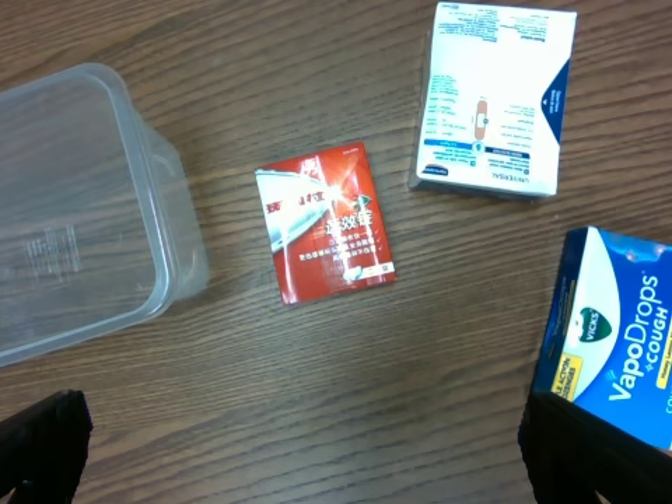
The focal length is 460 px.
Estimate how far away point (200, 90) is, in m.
0.322
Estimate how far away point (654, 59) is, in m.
0.285
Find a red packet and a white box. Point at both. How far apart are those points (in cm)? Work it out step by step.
Red packet: at (332, 254), depth ≈ 27.4 cm
White box: at (500, 46), depth ≈ 26.3 cm
Offset in the image plane ≈ 15.5 cm
Depth offset = 27.4 - 26.3 = 1.1 cm
Straight-line distance = sqrt(offset in the image plane^2 + depth offset^2) = sqrt(15.5^2 + 1.1^2) = 15.5 cm
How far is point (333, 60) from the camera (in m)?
0.311
